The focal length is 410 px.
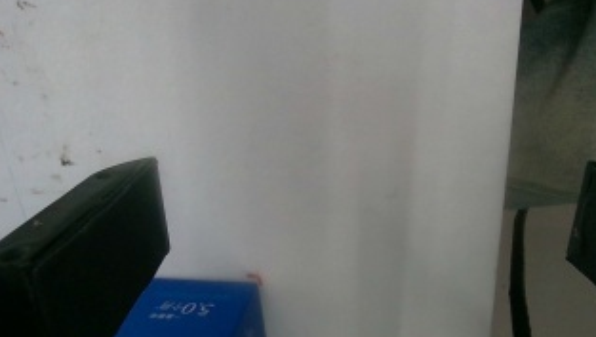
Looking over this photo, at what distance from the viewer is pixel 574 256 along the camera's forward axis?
8.8 cm

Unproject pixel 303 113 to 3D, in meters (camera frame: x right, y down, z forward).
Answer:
(0.003, -0.029, 0.220)

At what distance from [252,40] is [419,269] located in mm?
158

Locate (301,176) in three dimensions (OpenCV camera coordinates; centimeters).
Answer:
(0.3, 0.4, 23.2)

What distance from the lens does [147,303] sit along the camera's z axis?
254mm

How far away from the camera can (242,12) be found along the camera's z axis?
208 mm

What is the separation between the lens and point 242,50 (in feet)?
0.70

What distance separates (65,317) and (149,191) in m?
0.03

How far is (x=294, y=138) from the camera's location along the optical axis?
0.23 metres

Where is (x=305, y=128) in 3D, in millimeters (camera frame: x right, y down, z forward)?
(4, -22, 222)

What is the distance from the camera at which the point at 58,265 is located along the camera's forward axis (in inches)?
2.48

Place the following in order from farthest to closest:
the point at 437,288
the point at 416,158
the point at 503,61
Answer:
1. the point at 437,288
2. the point at 416,158
3. the point at 503,61

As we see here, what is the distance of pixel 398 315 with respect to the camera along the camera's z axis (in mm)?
251

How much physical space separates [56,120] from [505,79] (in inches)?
9.82

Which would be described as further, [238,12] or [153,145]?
[153,145]

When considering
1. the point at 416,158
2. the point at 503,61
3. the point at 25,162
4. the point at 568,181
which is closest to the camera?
the point at 503,61

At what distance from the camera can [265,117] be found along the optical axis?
0.737 ft

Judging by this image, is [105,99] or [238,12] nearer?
[238,12]

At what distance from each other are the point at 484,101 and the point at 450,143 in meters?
0.03

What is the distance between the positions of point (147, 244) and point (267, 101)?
0.14 m

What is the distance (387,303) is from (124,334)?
149mm

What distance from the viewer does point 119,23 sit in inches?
8.77

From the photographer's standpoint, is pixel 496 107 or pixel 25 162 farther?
pixel 25 162
